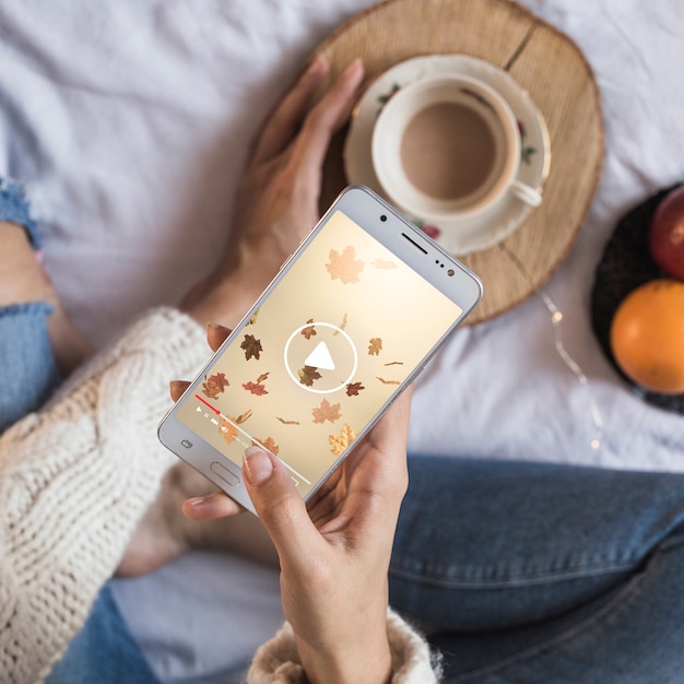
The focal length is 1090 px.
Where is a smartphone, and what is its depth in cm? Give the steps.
Position in the image: (322, 348)
Opposite edges: (202, 472), (429, 238)
Apparent span = √((429 - 202)² + (472 - 238)²) = 326 px
True span ≈ 16.5 cm
Distance = focal length · true span / apparent span = 1090 · 16.5 / 326 = 55.2 cm
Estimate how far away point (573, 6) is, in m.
0.687
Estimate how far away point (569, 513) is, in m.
0.676
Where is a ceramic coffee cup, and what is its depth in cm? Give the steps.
Position in the image: (448, 150)
Opposite edges: (378, 119), (540, 196)
Apparent span = √((540 - 378)² + (196 - 119)²) = 179 px
True span ≈ 10.9 cm
Distance = focal length · true span / apparent span = 1090 · 10.9 / 179 = 66.4 cm
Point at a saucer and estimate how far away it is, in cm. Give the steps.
Position in the image: (527, 127)
Opposite edges: (372, 83), (531, 208)
Apparent span = √((531 - 372)² + (208 - 83)²) = 202 px
True span ≈ 12.3 cm
Distance = focal length · true span / apparent span = 1090 · 12.3 / 202 = 66.4 cm
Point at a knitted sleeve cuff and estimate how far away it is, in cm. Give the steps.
Position in the image: (400, 644)
Opposite edges: (251, 663), (435, 655)
Apparent span = √((435 - 251)² + (663 - 655)²) = 184 px
True span ≈ 9.8 cm
Distance = focal length · true span / apparent span = 1090 · 9.8 / 184 = 58.1 cm
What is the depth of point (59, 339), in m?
0.732
